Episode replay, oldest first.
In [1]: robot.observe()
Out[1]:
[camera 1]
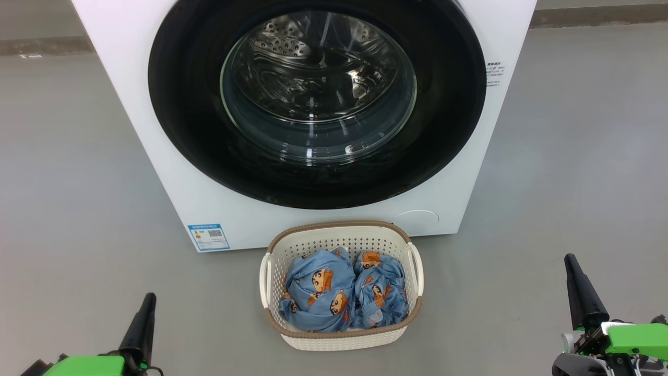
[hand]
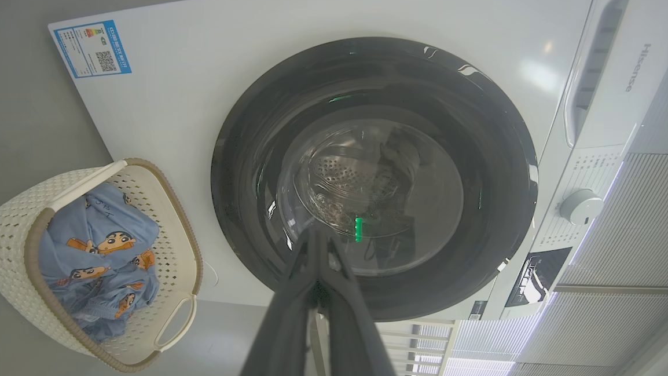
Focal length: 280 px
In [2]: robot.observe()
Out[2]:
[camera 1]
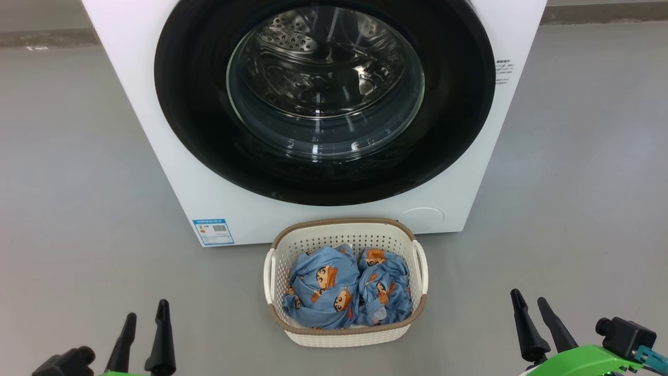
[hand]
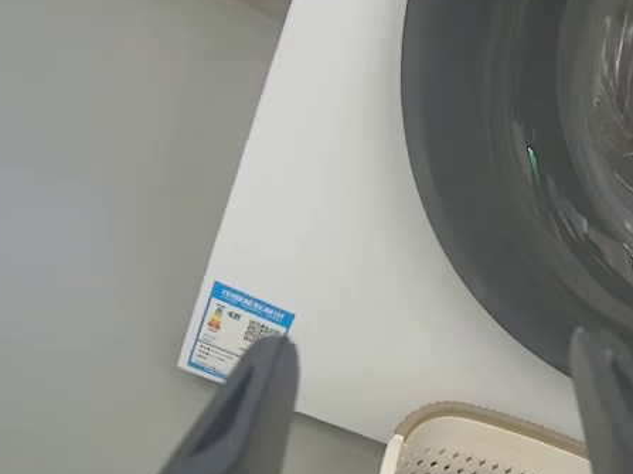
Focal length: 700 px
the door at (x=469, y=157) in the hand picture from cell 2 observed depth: 403 millimeters.
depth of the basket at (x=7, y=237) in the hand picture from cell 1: 283 millimeters.
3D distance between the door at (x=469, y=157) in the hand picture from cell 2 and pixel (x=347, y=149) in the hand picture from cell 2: 84 millimeters.
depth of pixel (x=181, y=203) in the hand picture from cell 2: 788 millimeters.
